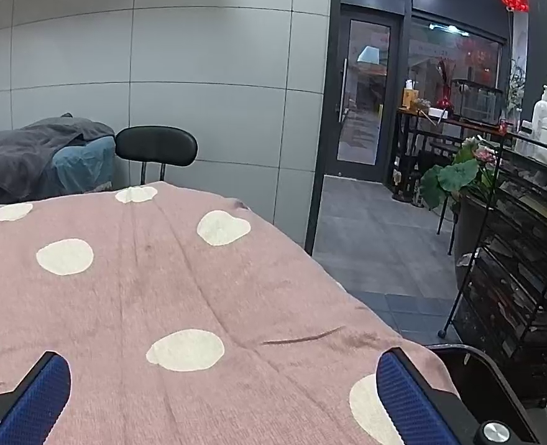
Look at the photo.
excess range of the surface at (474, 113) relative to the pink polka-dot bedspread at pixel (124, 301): 372 centimeters
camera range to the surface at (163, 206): 52 centimeters
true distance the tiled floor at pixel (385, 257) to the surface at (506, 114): 294 centimeters
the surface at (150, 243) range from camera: 44 centimeters
